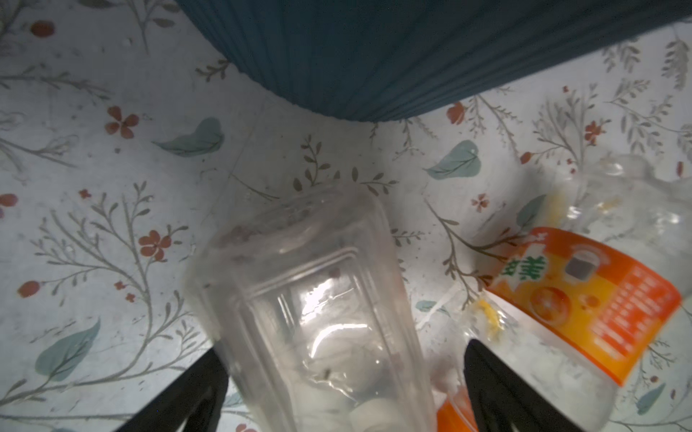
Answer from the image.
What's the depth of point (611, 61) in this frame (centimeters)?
15.0 cm
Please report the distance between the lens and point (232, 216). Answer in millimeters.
115 mm
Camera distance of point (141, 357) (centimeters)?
11.4 cm
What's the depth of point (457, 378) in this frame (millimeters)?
154 mm
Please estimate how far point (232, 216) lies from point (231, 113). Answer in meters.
0.044 m
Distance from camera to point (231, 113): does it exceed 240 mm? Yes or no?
no
